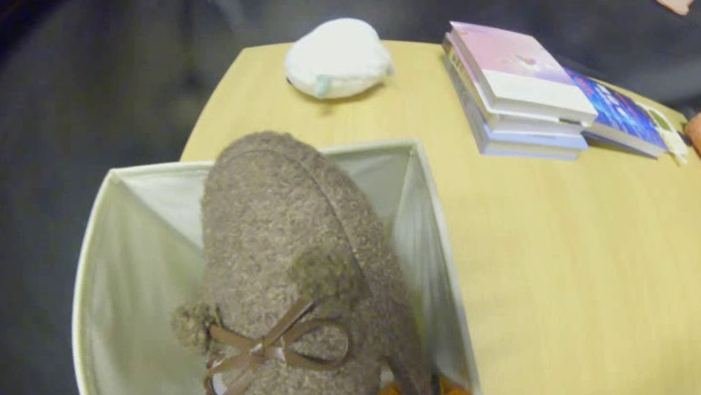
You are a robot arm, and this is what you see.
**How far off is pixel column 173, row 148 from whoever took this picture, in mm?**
637

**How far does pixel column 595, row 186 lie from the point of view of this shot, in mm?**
376

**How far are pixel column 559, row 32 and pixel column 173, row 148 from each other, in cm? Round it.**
91

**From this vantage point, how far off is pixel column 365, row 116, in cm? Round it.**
44

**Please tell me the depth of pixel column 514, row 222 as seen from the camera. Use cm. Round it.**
33

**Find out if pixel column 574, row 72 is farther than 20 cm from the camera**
Yes

